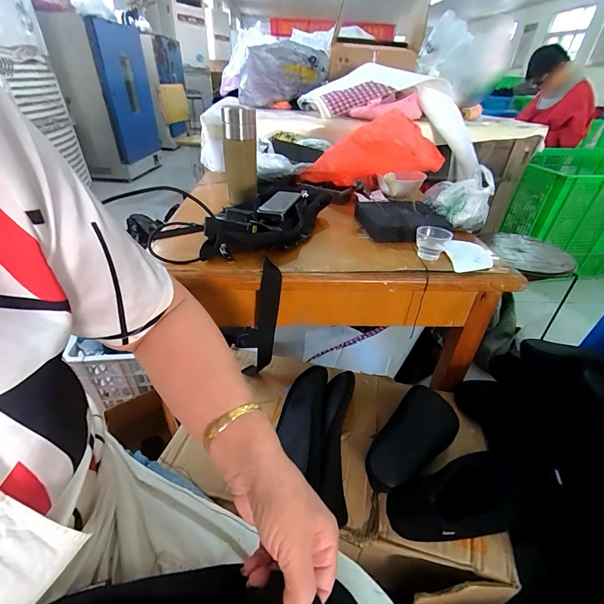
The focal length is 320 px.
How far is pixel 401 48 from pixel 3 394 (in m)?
1.512

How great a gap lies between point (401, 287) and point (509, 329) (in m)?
0.827

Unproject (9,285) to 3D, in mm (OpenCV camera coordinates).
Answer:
(-166, -9, 182)

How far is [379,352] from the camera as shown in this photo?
1.001m

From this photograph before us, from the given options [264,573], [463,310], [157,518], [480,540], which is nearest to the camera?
[264,573]

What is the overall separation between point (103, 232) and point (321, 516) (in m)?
0.282

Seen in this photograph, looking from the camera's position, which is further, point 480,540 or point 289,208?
point 289,208

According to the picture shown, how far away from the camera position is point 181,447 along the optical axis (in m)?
0.546

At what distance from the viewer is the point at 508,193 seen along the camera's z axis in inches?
45.52

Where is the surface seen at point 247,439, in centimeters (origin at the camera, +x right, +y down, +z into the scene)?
(-4.6, 11.7, 27.3)

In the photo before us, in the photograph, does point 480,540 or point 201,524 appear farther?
point 480,540

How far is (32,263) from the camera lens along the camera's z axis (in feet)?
0.598

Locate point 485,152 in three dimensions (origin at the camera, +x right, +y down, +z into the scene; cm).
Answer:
(58.4, -47.7, 102.4)

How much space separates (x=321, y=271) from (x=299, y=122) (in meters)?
0.650

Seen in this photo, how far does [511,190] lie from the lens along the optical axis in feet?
3.829

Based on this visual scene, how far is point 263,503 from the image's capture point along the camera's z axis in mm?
249

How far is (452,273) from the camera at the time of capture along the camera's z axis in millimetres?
513

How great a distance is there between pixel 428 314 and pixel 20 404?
20.91 inches

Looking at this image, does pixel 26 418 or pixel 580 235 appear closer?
pixel 26 418

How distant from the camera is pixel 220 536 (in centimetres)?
32.5

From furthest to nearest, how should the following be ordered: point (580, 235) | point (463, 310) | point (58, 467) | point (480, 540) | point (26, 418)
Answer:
point (580, 235), point (463, 310), point (480, 540), point (58, 467), point (26, 418)

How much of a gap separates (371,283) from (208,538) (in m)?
0.381

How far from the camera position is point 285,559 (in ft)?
0.770
